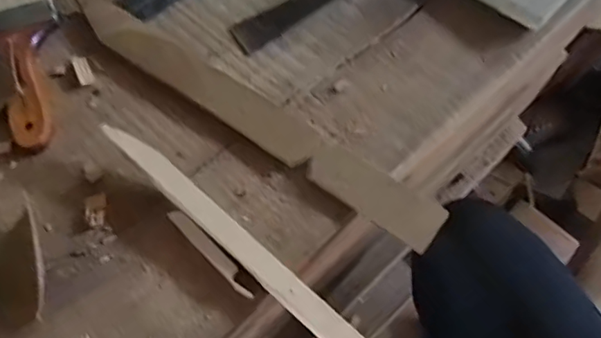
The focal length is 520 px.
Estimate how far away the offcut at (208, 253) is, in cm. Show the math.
Endpoints: (172, 211), (254, 298)
Physical span ≈ 8.1 cm
Span in pixels = √((254 − 172)² + (298 − 211)²) = 120 px
Distance from the camera = focal length × physical span ÷ span in pixels = 520 × 8.1 ÷ 120 = 35.1 cm
